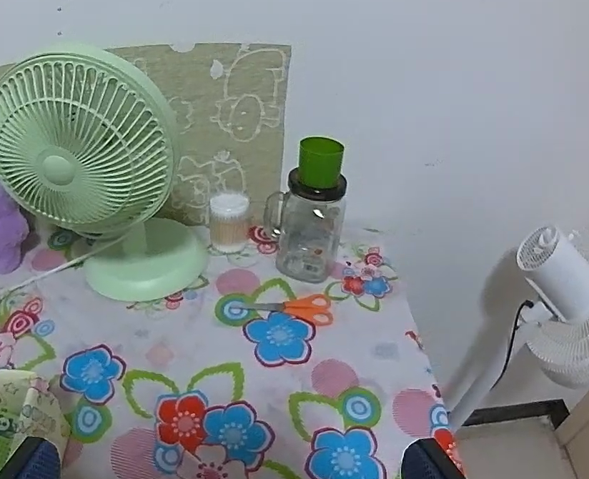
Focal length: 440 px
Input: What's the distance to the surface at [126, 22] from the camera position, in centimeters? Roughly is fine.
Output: ~50 centimeters
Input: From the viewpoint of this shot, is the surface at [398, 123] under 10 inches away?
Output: no
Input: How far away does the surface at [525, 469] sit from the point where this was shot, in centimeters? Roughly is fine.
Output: ~113 centimeters
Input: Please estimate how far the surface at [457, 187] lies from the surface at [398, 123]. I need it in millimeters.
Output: ~164 millimeters
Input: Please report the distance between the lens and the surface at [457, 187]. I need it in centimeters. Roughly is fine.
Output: ~71 centimeters
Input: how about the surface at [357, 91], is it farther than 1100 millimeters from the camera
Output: no
